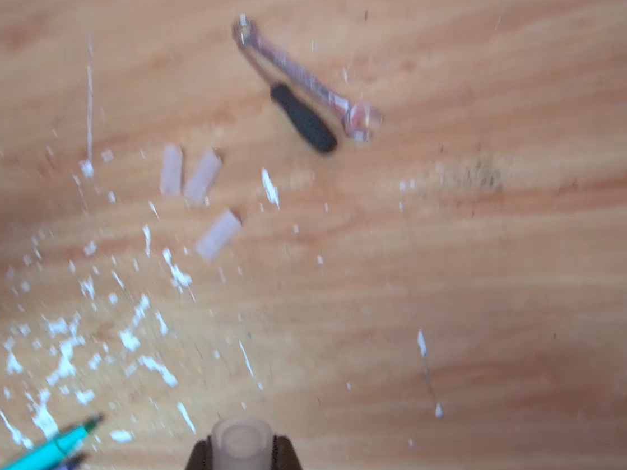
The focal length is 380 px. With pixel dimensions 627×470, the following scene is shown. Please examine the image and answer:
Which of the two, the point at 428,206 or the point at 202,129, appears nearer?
the point at 428,206

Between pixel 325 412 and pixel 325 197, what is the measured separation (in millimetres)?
130

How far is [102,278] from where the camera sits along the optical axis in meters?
0.269

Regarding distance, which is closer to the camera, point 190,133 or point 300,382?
point 300,382

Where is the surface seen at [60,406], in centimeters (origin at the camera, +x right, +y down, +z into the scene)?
(-17.8, 11.4, 23.6)

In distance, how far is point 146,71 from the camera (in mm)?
345

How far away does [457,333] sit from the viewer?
229 mm

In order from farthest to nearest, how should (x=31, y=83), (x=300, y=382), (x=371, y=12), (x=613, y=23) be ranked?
(x=31, y=83) > (x=371, y=12) > (x=613, y=23) > (x=300, y=382)

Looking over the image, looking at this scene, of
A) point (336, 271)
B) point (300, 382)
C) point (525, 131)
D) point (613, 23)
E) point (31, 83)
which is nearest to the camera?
point (300, 382)

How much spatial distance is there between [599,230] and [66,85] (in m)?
0.450

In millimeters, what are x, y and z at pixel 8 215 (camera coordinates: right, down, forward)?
(-282, -17, 304)

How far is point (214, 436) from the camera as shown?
0.086 metres

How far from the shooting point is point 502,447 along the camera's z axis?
0.678 ft

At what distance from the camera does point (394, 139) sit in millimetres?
280

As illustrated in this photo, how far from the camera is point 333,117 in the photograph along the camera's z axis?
293 millimetres

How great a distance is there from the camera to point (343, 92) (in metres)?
0.301

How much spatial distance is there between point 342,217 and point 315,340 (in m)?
0.079

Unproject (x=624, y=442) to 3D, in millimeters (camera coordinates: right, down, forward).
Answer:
(141, 91, 204)

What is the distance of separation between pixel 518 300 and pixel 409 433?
0.091 meters

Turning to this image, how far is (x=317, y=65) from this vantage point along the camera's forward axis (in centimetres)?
31.5

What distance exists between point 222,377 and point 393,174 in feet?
0.558

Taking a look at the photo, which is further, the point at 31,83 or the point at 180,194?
the point at 31,83

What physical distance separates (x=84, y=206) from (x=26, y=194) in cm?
7.4
